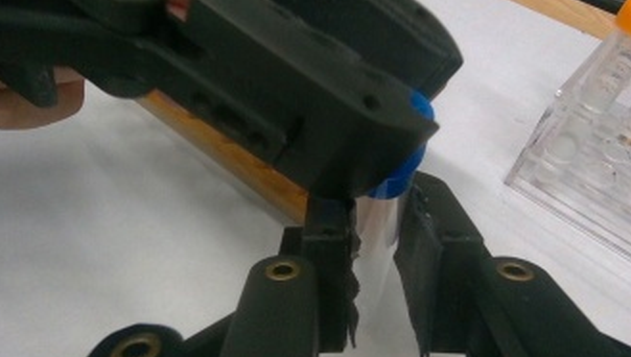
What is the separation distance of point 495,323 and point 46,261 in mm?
234

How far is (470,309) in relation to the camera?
75mm

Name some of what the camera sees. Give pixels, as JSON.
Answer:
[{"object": "clear tube", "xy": [378, 229]}]

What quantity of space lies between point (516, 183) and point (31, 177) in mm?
297

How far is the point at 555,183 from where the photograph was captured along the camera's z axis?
240 mm

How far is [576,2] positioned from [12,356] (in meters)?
0.552

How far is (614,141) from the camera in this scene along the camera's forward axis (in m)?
0.195

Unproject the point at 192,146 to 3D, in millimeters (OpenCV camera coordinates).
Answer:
(-79, -21, 275)

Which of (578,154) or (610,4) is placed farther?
(610,4)

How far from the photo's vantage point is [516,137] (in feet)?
0.928

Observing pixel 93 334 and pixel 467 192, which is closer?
pixel 93 334

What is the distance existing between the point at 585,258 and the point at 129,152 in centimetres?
28.1

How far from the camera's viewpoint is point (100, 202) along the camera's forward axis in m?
0.247

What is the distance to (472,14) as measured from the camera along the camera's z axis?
37.9cm

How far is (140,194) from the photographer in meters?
0.251

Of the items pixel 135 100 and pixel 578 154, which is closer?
pixel 578 154

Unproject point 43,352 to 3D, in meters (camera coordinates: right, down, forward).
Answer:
(-0.125, 0.080, 0.194)

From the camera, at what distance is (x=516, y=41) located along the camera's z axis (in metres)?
0.353
